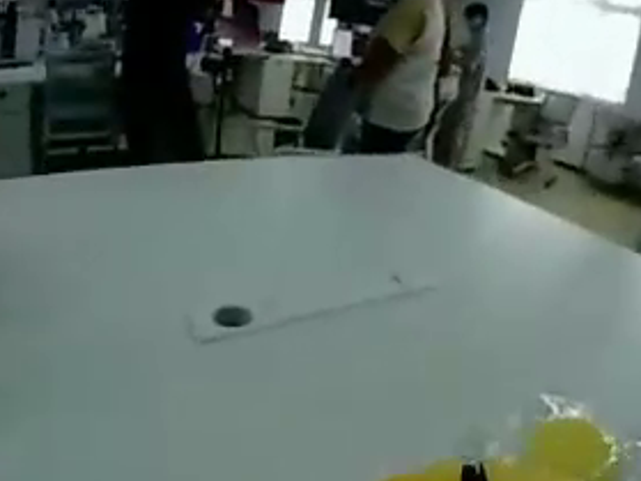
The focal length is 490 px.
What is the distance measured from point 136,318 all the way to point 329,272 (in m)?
0.248

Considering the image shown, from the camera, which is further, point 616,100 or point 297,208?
point 616,100

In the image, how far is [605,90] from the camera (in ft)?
14.468

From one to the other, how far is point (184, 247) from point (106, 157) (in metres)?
2.545

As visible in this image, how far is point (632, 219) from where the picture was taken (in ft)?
11.665

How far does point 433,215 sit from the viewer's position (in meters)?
0.840

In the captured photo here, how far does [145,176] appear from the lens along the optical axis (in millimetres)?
910

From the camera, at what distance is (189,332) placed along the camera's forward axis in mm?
467

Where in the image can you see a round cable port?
(233,316)

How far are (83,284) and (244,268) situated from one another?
205mm

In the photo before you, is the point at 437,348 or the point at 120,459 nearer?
the point at 120,459

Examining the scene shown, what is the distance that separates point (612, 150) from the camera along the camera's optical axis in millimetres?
4232

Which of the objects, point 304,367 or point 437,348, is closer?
point 304,367

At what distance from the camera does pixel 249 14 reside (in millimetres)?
3246

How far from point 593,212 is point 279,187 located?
3593mm

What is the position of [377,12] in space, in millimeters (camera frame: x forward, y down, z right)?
(3572, -1800, 367)

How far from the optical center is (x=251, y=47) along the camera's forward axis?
3.359 metres

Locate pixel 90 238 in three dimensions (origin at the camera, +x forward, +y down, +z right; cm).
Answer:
(63.8, -0.2, -33.2)
